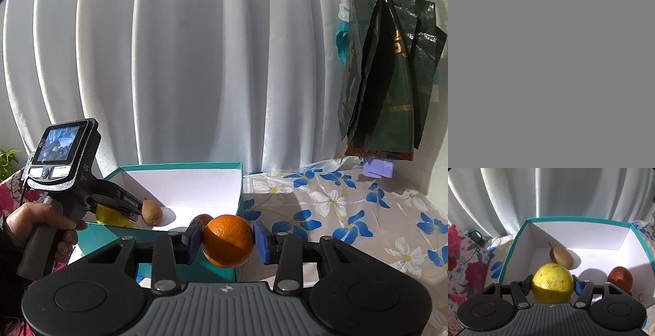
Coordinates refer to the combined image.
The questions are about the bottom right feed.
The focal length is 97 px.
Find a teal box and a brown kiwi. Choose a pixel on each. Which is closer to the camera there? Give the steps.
Teal box: at (577, 218), depth ≈ 21.1 cm
Brown kiwi: at (561, 257), depth ≈ 23.3 cm
Depths: 21.1 < 23.3
Answer: teal box
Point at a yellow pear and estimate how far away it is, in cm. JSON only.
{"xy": [552, 282], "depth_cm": 10.2}
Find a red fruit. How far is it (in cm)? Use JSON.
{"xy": [620, 279], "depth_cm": 15.7}
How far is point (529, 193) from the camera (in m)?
0.242
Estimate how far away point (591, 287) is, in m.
0.085
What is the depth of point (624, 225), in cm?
19.4
